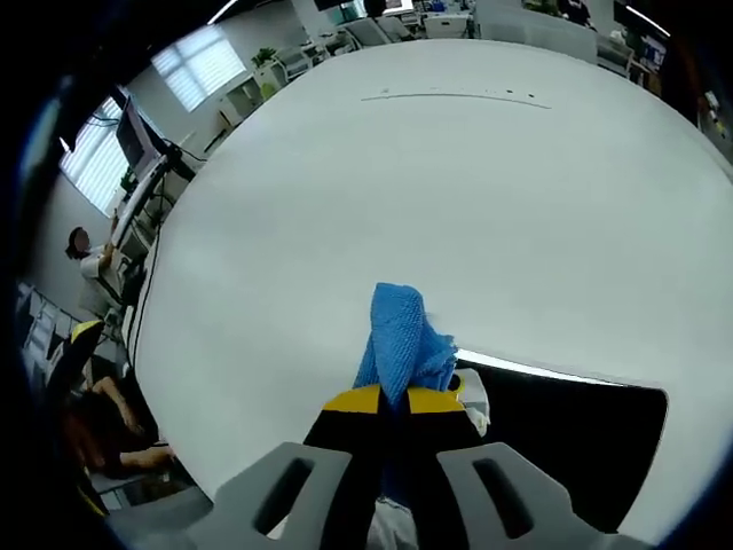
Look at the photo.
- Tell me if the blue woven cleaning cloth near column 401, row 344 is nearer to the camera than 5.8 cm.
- no
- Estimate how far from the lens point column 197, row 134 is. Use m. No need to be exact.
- It's 2.48 m away.
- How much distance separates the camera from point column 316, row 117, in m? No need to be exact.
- Depth: 0.34 m.
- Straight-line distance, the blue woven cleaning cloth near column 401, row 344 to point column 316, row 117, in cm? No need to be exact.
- About 40 cm apart.
